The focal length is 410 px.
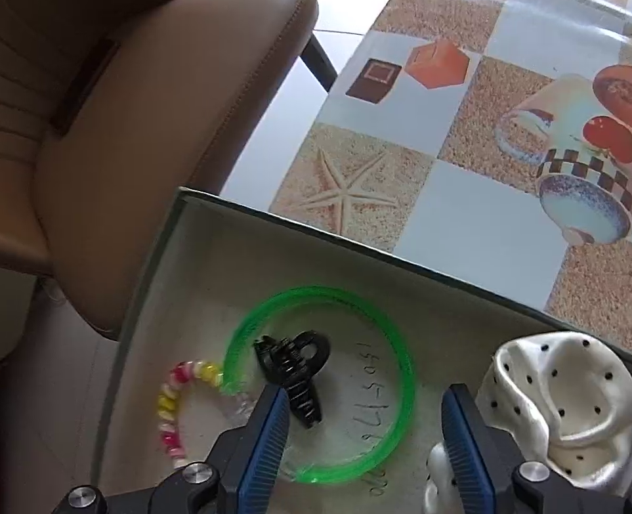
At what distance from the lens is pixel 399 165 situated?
0.568 feet

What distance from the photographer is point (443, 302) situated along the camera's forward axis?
5.39 inches

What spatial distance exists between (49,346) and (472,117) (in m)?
1.40

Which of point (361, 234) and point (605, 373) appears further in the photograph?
point (361, 234)

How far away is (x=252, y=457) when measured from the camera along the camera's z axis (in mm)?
83

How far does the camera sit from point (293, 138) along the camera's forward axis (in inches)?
35.12

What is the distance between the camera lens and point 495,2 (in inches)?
6.76

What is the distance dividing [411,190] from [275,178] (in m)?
0.74

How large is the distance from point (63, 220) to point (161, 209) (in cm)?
20.1

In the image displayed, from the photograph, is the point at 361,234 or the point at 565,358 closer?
the point at 565,358

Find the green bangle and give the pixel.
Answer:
[407, 372]

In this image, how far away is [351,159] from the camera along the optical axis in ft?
0.60

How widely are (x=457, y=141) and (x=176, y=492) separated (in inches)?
6.52

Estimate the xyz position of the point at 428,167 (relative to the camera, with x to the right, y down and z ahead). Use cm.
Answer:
(4.8, -3.9, 16.8)

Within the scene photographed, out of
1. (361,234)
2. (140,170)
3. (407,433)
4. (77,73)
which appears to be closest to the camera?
(407,433)

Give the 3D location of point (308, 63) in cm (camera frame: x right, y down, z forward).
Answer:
(-1.8, -28.4, 54.4)

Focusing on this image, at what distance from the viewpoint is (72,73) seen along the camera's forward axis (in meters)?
0.58

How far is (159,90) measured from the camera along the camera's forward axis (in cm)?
43.8
